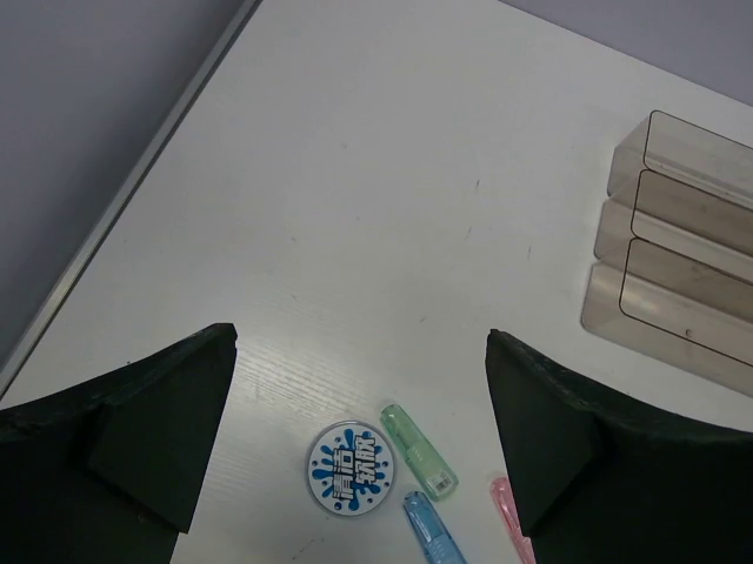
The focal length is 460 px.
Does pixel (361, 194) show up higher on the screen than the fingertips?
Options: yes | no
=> yes
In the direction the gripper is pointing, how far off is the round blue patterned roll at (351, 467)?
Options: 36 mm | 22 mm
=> 22 mm
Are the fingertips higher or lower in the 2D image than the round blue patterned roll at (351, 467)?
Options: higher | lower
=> higher
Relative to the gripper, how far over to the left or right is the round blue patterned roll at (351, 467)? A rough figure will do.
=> left by 11 mm
